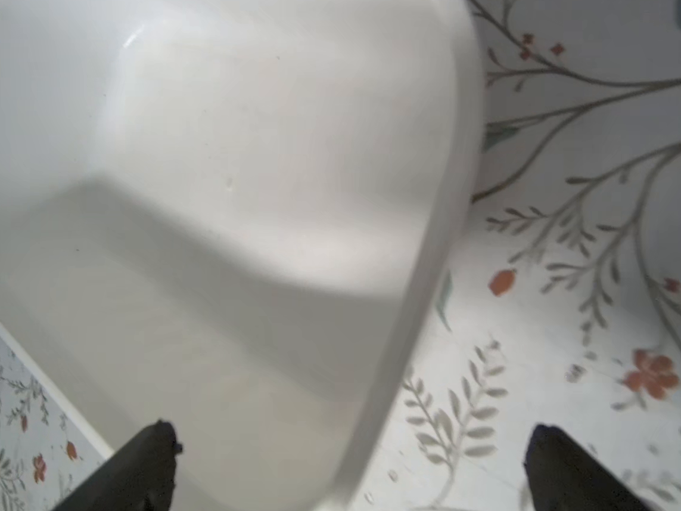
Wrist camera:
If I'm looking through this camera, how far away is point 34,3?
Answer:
~19.3 centimeters.
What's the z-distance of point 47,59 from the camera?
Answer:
~21.0 centimeters.
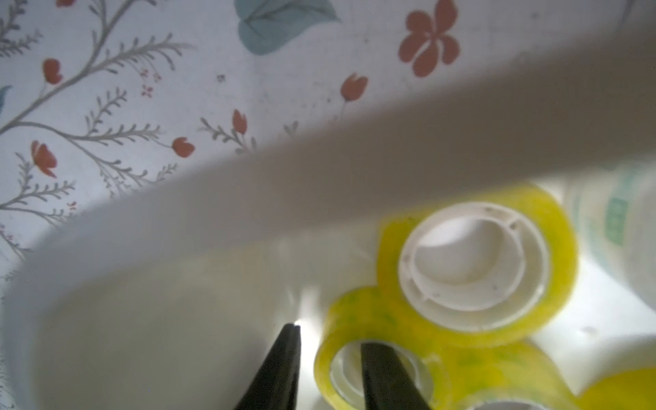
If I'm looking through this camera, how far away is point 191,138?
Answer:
~8.9 centimeters.
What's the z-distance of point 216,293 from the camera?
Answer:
~11.4 centimeters.
